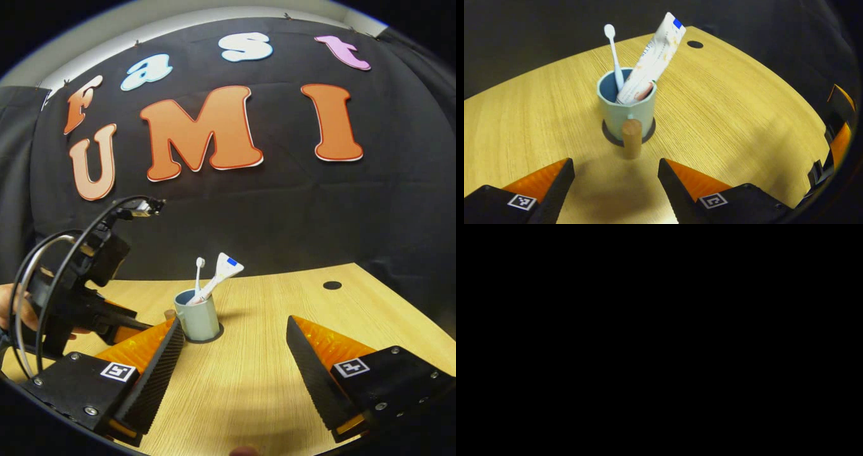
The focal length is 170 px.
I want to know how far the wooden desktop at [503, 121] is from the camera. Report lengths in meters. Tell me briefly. Close to 0.242 m.
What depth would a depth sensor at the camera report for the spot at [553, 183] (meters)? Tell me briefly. 0.088 m or so.
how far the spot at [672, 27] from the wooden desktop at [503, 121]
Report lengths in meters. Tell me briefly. About 0.416 m apart.
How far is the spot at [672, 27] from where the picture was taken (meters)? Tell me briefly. 0.156 m.
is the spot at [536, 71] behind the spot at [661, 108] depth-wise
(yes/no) Yes.
